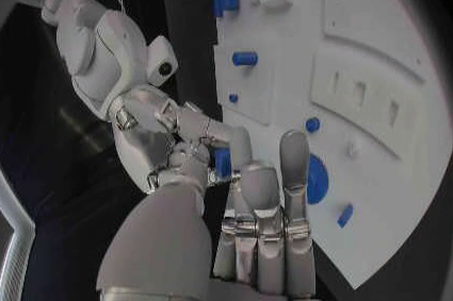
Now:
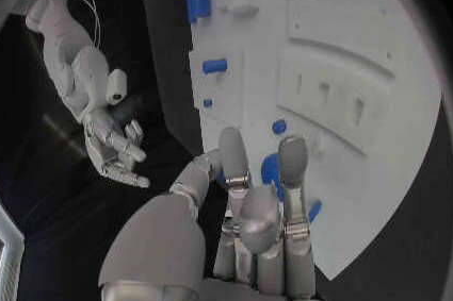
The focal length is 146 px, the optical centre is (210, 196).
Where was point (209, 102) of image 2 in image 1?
[235, 97]
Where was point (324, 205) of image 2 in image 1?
[355, 210]
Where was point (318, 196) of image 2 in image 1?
[349, 199]
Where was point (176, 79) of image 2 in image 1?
[198, 74]
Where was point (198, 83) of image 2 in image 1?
[223, 78]
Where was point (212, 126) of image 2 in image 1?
[238, 122]
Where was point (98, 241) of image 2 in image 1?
[110, 236]
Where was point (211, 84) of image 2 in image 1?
[238, 78]
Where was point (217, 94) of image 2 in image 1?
[245, 89]
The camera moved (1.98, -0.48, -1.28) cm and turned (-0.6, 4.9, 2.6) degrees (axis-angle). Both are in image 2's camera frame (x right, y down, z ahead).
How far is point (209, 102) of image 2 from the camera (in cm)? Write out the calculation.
Same point in image 1: (235, 97)
Lens distortion: too large to triangulate
Estimated depth ≈ 23.2 cm
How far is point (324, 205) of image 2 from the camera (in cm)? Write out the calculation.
Same point in image 1: (355, 210)
Lens distortion: too large to triangulate
Estimated depth ≈ 14.9 cm
